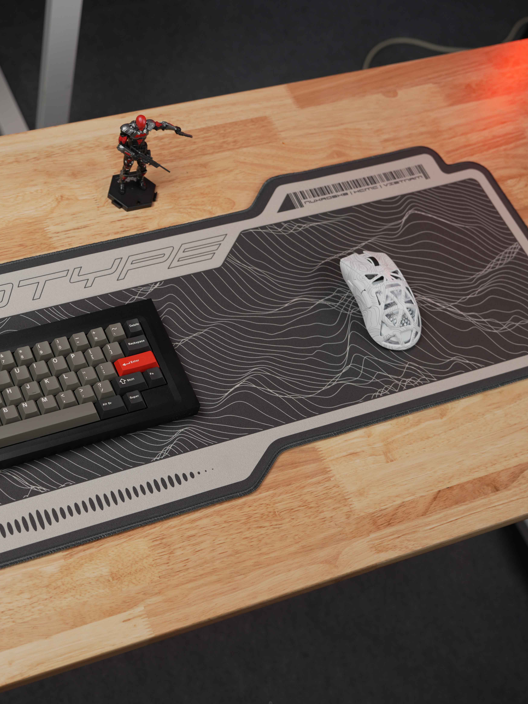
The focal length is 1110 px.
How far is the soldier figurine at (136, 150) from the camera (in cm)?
121.4
